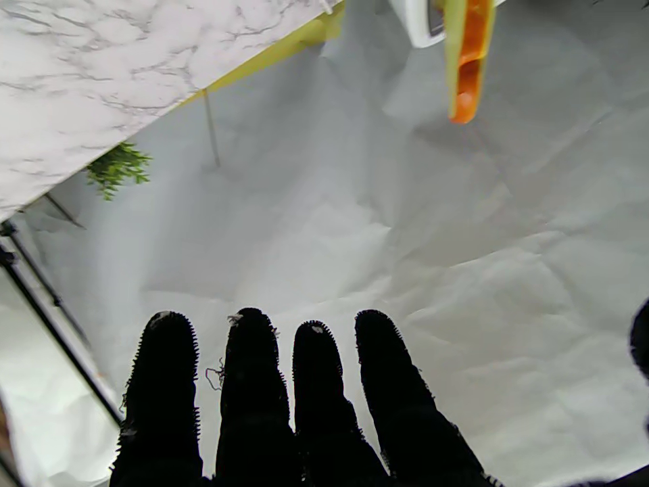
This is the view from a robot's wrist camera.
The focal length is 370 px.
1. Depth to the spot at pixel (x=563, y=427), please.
around 697 mm
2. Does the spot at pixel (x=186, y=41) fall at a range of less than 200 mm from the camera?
no
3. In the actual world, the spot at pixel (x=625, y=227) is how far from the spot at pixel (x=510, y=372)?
around 358 mm
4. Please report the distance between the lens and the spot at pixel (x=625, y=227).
around 669 mm
